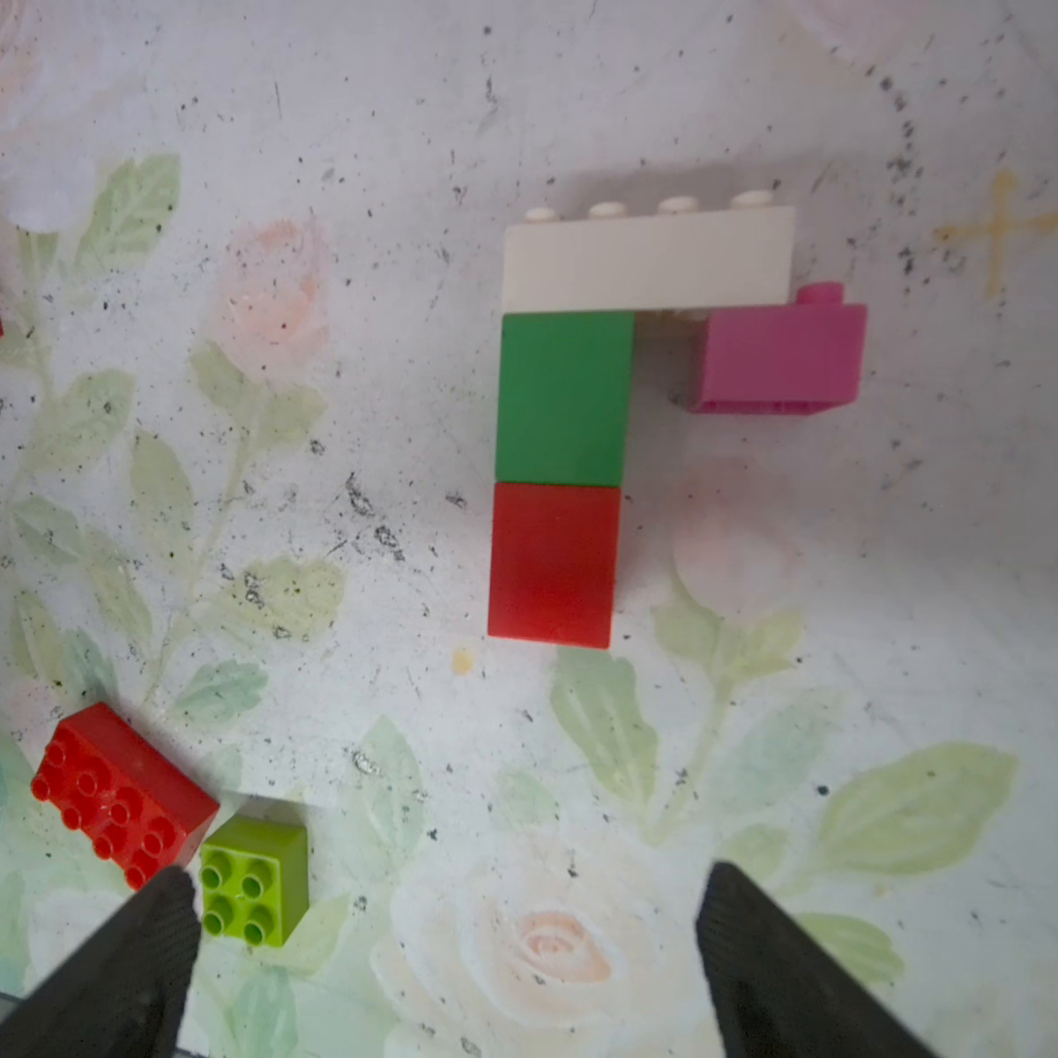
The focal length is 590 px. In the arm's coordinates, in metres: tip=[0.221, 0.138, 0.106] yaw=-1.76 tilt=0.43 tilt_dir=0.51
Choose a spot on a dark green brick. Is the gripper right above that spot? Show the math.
Dark green brick: pixel (564, 387)
Where the gripper would land: (537, 681)
Offset right in the image ≈ 0.008 m
Offset up in the image ≈ 0.081 m
Image right, in the arm's axes = (cos(yaw), sin(yaw)) = (cos(-1.76), sin(-1.76)) = (-0.188, -0.982)
Image up, in the arm's axes = (-sin(yaw), cos(yaw)) = (0.982, -0.188)
Move = offset right × image right + offset up × image up = 0.008 × (-0.188, -0.982) + 0.081 × (0.982, -0.188) = (0.078, -0.023) m
Target = tip + move = (0.221, 0.138) + (0.078, -0.023) = (0.299, 0.115) m
Length of the move = √(0.078² + (-0.023)²) = 0.081 m
Lined up (within 0.02 m)? 0.081 ≥ 0.02, so no
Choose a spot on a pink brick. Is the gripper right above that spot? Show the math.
Pink brick: pixel (782, 354)
Where the gripper would land: (537, 681)
Offset right in the image ≈ 0.056 m
Offset up in the image ≈ 0.086 m
Image right, in the arm's axes = (cos(yaw), sin(yaw)) = (cos(-1.76), sin(-1.76)) = (-0.188, -0.982)
Image up, in the arm's axes = (-sin(yaw), cos(yaw)) = (0.982, -0.188)
Move = offset right × image right + offset up × image up = 0.056 × (-0.188, -0.982) + 0.086 × (0.982, -0.188) = (0.074, -0.071) m
Target = tip + move = (0.221, 0.138) + (0.074, -0.071) = (0.295, 0.067) m
Length of the move = √(0.074² + (-0.071)²) = 0.103 m
Lined up (within 0.02 m)? 0.103 ≥ 0.02, so no
